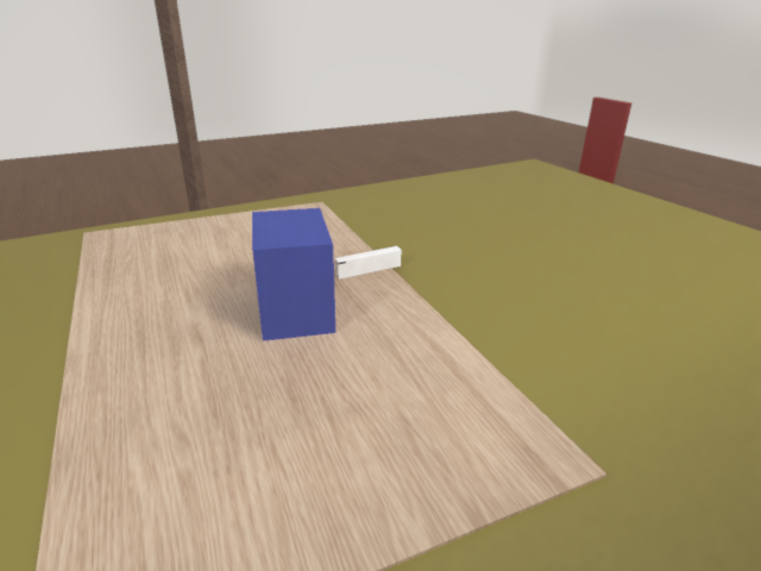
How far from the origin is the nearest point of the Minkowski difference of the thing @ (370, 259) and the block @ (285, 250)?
approximately 2.0 cm
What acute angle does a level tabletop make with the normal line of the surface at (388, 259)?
approximately 0 deg
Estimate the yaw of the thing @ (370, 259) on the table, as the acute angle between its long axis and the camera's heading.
approximately 63 deg
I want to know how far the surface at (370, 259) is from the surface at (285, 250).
approximately 14.4 cm
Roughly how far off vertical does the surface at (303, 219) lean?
approximately 90 deg
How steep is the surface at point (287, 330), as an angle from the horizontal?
approximately 90 deg
